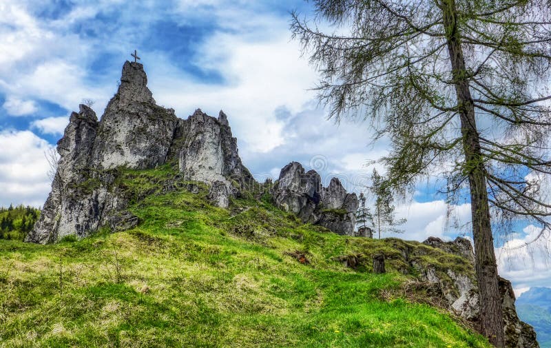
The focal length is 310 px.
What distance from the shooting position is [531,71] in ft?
19.8

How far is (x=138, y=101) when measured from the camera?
53625mm

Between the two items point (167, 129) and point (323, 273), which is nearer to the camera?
point (323, 273)

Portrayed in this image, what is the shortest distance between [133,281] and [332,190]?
4499 centimetres

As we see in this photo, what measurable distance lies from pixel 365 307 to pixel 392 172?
155 inches

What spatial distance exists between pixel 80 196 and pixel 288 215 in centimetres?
3072

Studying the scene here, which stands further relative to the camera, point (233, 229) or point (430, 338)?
point (233, 229)

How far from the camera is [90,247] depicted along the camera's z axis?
12.7 metres

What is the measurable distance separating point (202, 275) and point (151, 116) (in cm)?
4825

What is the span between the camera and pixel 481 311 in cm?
629

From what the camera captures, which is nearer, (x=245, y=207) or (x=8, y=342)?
(x=8, y=342)

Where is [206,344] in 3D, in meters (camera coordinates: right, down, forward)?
(-1.27, 3.13, 5.67)

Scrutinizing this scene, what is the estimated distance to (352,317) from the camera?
712cm

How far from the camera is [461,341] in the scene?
20.2 feet

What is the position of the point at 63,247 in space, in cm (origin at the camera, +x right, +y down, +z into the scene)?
(-841, 292, 1223)

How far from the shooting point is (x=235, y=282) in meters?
10.4

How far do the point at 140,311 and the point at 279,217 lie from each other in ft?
106

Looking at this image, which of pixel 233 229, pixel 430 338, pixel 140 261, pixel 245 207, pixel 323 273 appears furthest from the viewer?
pixel 245 207

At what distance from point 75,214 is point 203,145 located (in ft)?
69.6

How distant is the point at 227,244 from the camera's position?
740 inches

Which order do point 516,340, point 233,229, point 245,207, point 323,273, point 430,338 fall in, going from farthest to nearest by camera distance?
point 245,207 → point 233,229 → point 323,273 → point 516,340 → point 430,338

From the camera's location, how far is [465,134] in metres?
5.93

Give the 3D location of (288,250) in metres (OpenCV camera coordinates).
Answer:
(0.93, 5.30, 21.41)
